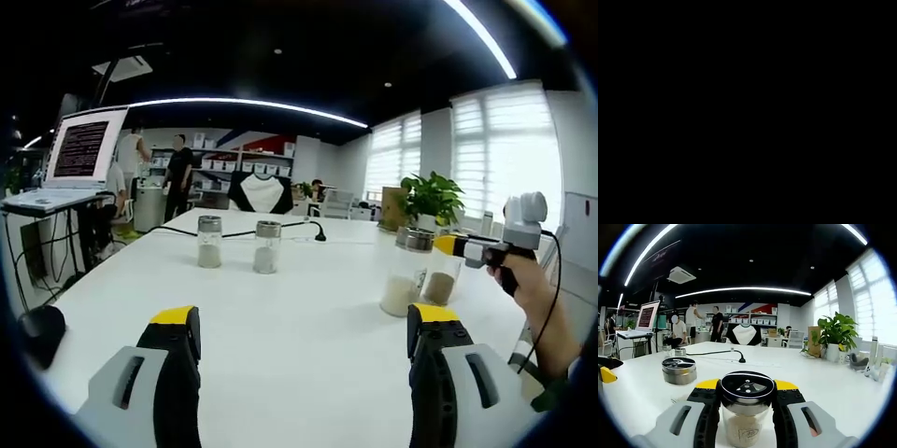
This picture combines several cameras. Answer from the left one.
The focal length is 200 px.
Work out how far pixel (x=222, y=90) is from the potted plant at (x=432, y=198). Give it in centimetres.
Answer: 378.9 cm.
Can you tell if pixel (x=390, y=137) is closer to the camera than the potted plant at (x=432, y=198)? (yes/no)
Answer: No.
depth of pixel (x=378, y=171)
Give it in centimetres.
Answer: 383.4 cm.
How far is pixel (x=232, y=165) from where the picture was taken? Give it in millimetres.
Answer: 4626 mm.
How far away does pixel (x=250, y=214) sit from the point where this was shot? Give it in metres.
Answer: 1.043 m.
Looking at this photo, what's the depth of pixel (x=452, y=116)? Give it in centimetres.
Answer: 192.0 cm.
